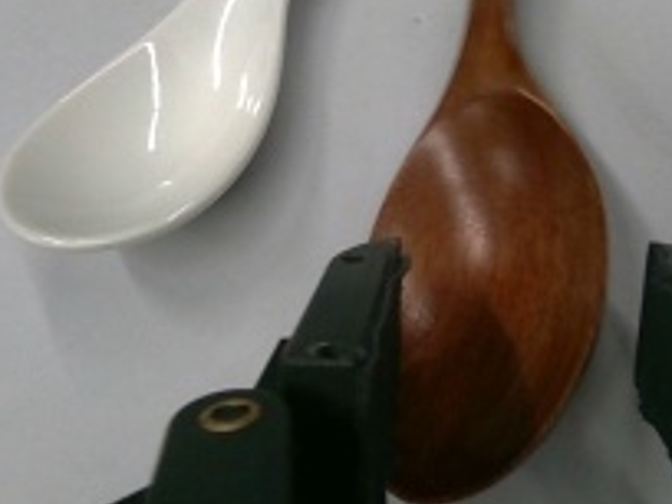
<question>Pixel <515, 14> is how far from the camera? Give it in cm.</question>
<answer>13.9 cm</answer>
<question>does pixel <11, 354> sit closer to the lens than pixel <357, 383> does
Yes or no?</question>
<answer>No</answer>
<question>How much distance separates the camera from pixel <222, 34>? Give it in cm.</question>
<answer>14.3 cm</answer>
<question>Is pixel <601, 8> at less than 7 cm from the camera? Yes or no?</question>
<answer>No</answer>
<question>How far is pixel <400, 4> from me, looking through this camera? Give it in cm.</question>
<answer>14.8 cm</answer>
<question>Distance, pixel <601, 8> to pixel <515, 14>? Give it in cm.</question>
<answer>1.7 cm</answer>
